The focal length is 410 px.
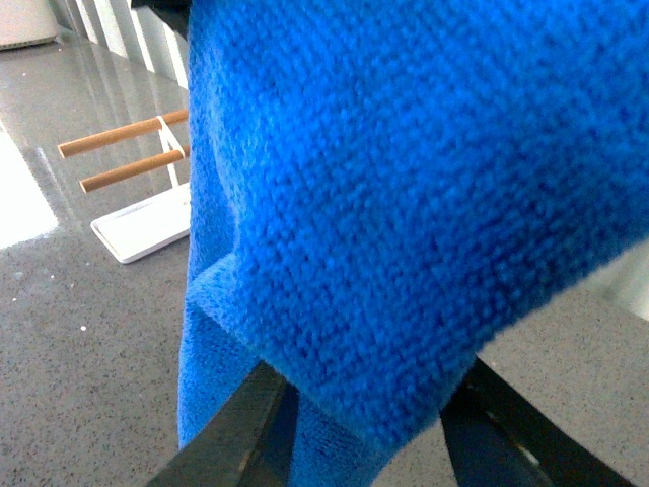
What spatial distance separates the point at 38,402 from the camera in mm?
365

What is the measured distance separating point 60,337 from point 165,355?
12.0 cm

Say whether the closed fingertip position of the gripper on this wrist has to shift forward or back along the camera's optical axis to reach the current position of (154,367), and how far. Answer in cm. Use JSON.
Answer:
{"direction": "forward", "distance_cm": 29.5}

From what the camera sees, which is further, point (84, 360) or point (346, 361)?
point (84, 360)

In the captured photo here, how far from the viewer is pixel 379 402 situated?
0.218 feet

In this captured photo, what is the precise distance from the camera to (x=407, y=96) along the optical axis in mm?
61

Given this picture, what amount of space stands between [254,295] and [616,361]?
46.7cm

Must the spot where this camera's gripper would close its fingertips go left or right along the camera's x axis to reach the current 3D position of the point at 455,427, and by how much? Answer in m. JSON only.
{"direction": "right", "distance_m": 0.018}

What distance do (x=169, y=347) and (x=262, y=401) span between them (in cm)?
38.2

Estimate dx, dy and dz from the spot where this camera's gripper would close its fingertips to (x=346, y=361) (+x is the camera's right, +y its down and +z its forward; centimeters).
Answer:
(-0.4, -0.4, -3.3)

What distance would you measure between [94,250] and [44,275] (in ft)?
0.21

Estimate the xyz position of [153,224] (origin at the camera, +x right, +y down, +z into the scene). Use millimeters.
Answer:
(-242, -34, 570)

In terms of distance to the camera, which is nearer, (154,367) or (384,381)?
(384,381)

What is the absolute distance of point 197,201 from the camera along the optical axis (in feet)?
0.34

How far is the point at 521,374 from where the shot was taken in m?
0.39

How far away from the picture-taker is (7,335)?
16.72 inches

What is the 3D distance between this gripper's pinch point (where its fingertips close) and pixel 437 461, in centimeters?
28.9

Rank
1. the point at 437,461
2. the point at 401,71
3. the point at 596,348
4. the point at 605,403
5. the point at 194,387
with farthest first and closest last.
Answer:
the point at 596,348, the point at 605,403, the point at 437,461, the point at 194,387, the point at 401,71

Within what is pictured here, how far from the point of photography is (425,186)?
0.06 metres

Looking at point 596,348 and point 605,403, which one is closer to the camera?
point 605,403

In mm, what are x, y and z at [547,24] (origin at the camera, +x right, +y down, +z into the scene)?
(31, -31, 55)

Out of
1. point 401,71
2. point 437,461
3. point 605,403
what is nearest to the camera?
point 401,71

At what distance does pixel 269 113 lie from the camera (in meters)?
0.07

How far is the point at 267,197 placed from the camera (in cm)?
6.8

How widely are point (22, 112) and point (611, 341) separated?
1.18 metres

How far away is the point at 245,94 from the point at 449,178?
3.9cm

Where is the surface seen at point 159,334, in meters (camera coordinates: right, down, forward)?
(-0.175, 0.091, 0.427)
